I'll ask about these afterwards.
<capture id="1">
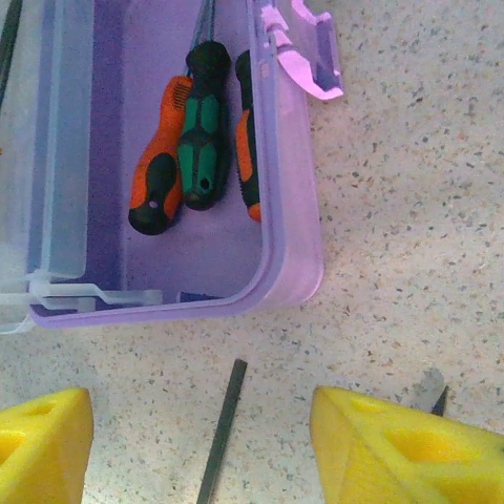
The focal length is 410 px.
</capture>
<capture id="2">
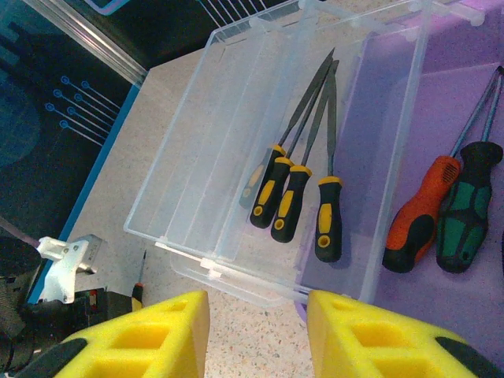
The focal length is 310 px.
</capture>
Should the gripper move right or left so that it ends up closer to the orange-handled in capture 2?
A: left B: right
B
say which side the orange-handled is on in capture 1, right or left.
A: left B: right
A
